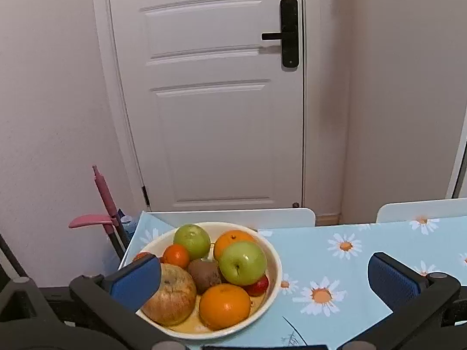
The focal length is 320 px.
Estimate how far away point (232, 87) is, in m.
1.268
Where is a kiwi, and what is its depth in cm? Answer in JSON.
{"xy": [204, 273], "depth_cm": 37.3}
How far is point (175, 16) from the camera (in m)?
1.111
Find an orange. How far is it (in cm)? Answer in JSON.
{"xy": [226, 304], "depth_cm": 33.4}
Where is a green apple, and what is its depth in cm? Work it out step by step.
Location: (243, 261)
Edges: (226, 280), (259, 246)
Size in pixels = √((259 - 226)² + (280 - 246)²) = 47 px
Real size ≈ 5.4 cm
Depth = focal length × real size / size in pixels = 320 × 5.4 / 47 = 36.8 cm
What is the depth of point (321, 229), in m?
0.509
